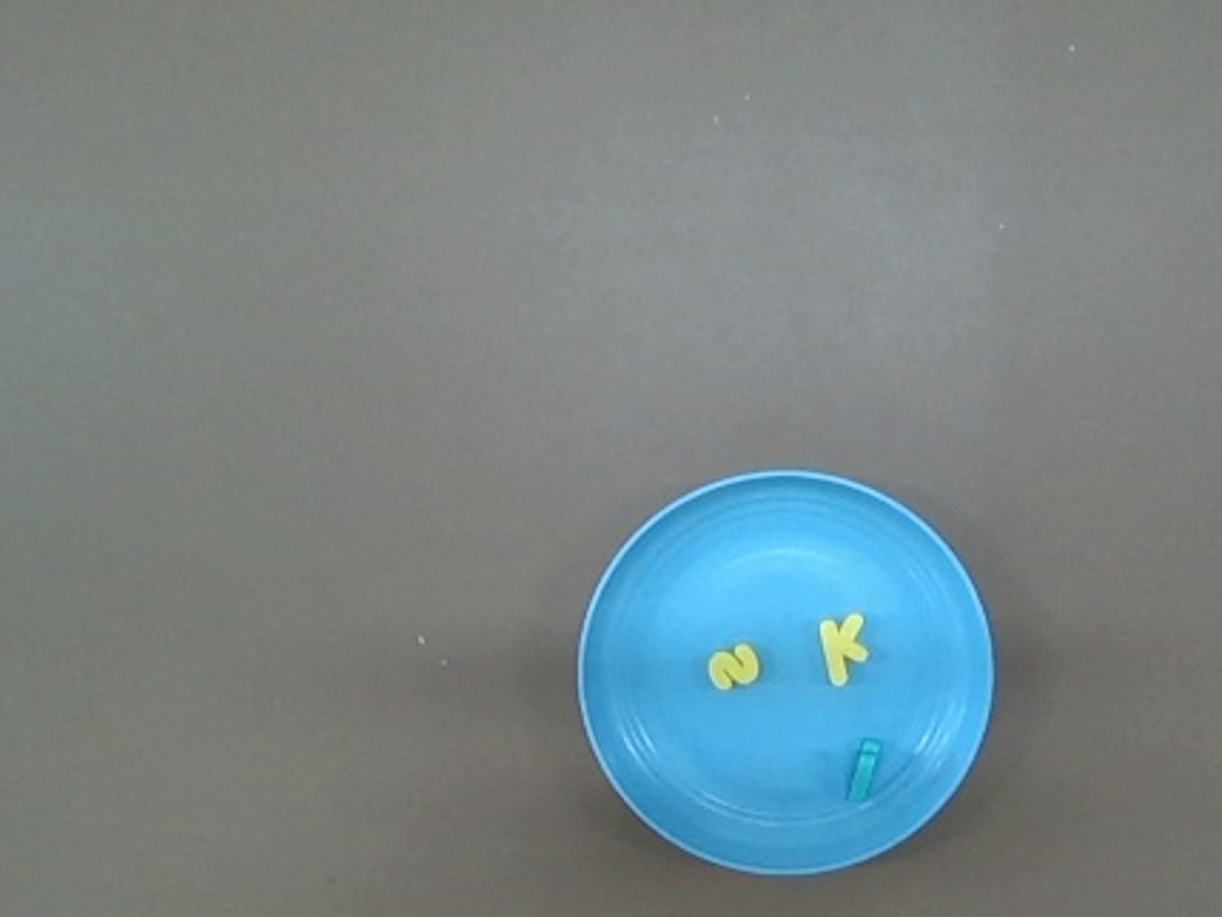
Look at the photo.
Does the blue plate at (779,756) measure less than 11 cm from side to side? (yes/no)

no

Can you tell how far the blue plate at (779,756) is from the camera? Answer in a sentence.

The z-distance from the camera to the blue plate at (779,756) is 0.55 m.

